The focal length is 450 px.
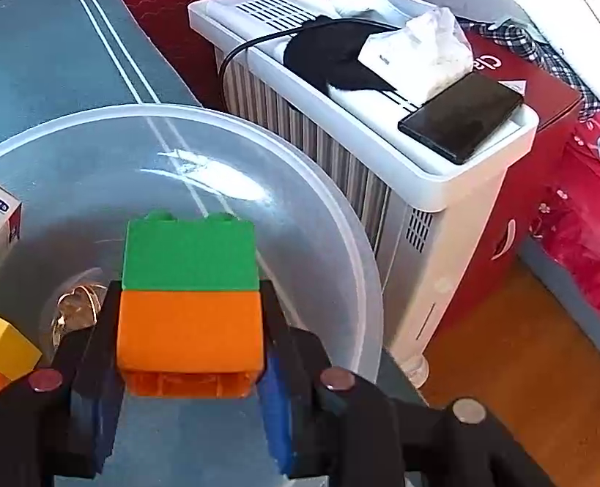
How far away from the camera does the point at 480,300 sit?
3.205ft

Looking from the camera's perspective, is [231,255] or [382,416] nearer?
[382,416]

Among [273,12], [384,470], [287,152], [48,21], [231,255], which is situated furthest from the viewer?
[273,12]

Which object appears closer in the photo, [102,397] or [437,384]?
[102,397]

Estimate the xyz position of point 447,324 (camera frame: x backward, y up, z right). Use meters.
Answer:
(-0.951, -0.182, 0.330)

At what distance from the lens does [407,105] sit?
45.3 centimetres

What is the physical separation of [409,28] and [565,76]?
573 millimetres

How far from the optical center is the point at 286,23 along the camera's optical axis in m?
0.592

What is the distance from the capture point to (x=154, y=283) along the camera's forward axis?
0.317ft

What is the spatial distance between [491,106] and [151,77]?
350mm

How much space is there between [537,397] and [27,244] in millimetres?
1030

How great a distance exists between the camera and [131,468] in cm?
14.9

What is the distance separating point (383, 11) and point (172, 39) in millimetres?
427

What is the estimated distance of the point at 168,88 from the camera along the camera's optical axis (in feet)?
0.992

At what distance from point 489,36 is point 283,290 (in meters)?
0.741

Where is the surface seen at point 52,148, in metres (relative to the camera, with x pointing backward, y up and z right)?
(-0.212, 0.050, -0.132)

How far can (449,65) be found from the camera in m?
0.454

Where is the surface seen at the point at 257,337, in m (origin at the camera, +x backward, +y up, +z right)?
(-0.096, -0.020, -0.009)

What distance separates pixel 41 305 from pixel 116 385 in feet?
0.420

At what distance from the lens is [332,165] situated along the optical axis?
0.528 meters

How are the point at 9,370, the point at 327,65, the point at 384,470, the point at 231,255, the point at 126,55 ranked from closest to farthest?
1. the point at 384,470
2. the point at 231,255
3. the point at 9,370
4. the point at 126,55
5. the point at 327,65

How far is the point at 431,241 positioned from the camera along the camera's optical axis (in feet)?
1.566

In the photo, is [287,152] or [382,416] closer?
[382,416]
